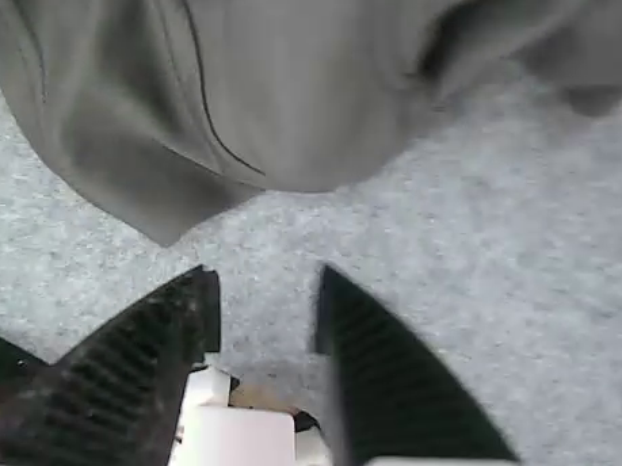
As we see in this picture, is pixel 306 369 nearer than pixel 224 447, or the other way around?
pixel 224 447

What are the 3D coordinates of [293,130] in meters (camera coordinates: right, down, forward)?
(-0.005, -0.030, 0.182)

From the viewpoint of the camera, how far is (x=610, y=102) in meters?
0.191

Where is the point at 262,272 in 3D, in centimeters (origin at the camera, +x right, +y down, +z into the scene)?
(-1.8, 1.4, 22.2)

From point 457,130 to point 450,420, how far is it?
0.395ft

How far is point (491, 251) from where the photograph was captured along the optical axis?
0.220 m

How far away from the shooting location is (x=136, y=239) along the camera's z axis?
0.697 feet

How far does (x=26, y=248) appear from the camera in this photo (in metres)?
0.213

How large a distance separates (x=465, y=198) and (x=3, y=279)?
167mm

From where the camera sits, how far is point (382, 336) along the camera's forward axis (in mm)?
112

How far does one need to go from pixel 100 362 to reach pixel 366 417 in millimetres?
43

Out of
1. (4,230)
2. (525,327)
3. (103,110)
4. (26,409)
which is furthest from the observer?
(525,327)

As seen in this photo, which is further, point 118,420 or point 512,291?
point 512,291

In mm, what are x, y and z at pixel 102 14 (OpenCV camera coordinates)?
(-59, -62, 167)

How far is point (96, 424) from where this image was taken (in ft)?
0.289

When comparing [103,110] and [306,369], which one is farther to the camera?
[306,369]

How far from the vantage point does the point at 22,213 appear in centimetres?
20.5

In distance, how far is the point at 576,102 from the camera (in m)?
0.191

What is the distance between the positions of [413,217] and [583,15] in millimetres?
77

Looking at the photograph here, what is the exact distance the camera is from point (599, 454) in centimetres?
28.0

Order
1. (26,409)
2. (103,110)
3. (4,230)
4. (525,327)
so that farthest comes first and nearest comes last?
(525,327) > (4,230) > (103,110) > (26,409)
